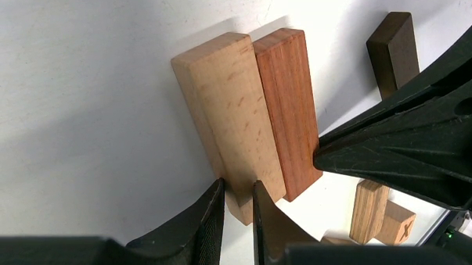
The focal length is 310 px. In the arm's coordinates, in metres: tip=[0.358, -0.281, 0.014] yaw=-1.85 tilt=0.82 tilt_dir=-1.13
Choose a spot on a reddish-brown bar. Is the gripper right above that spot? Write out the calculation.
Reddish-brown bar: pixel (290, 108)
Going straight down, the gripper lands at: (237, 184)
Error right in the image ≈ 0.027 m
Error up in the image ≈ 0.035 m
Image right, in the arm's axes = (cos(yaw), sin(yaw)) = (cos(-1.85), sin(-1.85)) = (-0.276, -0.961)
Image up, in the arm's axes = (-sin(yaw), cos(yaw)) = (0.961, -0.276)
Move = error right * image right + error up * image up = 0.027 * (-0.276, -0.961) + 0.035 * (0.961, -0.276) = (0.026, -0.036) m
New position = tip + move = (0.358, -0.281) + (0.026, -0.036) = (0.384, -0.317) m
Distance to move = sqrt(0.026^2 + (-0.036)^2) = 0.044 m
Lined up (within 0.02 m)? 0.044 >= 0.02, so no
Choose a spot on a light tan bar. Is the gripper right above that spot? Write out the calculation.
Light tan bar: pixel (228, 108)
Going straight down, the gripper lands at: (237, 184)
Error right in the image ≈ -0.009 m
Error up in the image ≈ 0.041 m
Image right, in the arm's axes = (cos(yaw), sin(yaw)) = (cos(-1.85), sin(-1.85)) = (-0.276, -0.961)
Image up, in the arm's axes = (-sin(yaw), cos(yaw)) = (0.961, -0.276)
Move = error right * image right + error up * image up = -0.009 * (-0.276, -0.961) + 0.041 * (0.961, -0.276) = (0.042, -0.003) m
New position = tip + move = (0.358, -0.281) + (0.042, -0.003) = (0.400, -0.284) m
Distance to move = sqrt(0.042^2 + (-0.003)^2) = 0.042 m
Lined up (within 0.02 m)? 0.042 >= 0.02, so no
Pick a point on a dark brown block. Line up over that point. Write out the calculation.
Dark brown block: pixel (393, 48)
Going straight down, the gripper lands at: (237, 184)
Error right in the image ≈ 0.115 m
Error up in the image ≈ 0.061 m
Image right, in the arm's axes = (cos(yaw), sin(yaw)) = (cos(-1.85), sin(-1.85)) = (-0.276, -0.961)
Image up, in the arm's axes = (-sin(yaw), cos(yaw)) = (0.961, -0.276)
Move = error right * image right + error up * image up = 0.115 * (-0.276, -0.961) + 0.061 * (0.961, -0.276) = (0.027, -0.127) m
New position = tip + move = (0.358, -0.281) + (0.027, -0.127) = (0.385, -0.408) m
Distance to move = sqrt(0.027^2 + (-0.127)^2) = 0.130 m
Lined up before the move (within 0.02 m)? 0.130 >= 0.02, so no
